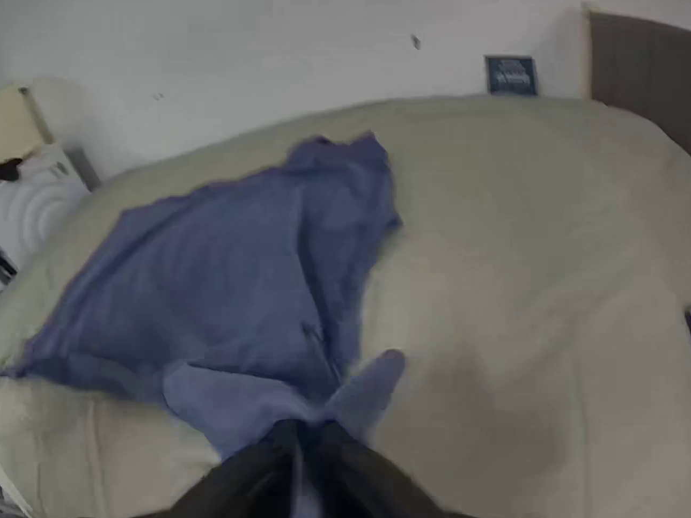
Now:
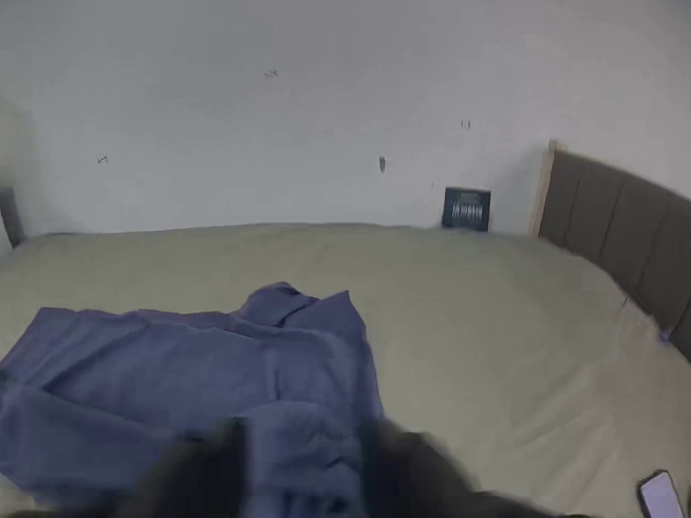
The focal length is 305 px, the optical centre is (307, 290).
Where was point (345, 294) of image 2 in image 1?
[370, 135]
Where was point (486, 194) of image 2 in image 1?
[528, 60]
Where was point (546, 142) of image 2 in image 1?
[578, 4]
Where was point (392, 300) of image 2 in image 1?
[423, 143]
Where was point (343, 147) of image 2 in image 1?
[372, 32]
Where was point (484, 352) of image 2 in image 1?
[510, 171]
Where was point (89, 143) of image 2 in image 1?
[141, 86]
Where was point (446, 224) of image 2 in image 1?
[492, 92]
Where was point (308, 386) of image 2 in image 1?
[334, 199]
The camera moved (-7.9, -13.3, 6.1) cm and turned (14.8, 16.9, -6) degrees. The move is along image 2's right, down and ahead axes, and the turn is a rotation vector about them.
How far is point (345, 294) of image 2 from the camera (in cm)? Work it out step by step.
Match in image 1: (370, 135)
Lens distortion: too large to triangulate
Depth by eye ≈ 46.7 cm
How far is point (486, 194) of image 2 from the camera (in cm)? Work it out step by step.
Match in image 1: (528, 60)
Lens distortion: too large to triangulate
Depth by eye ≈ 88.5 cm
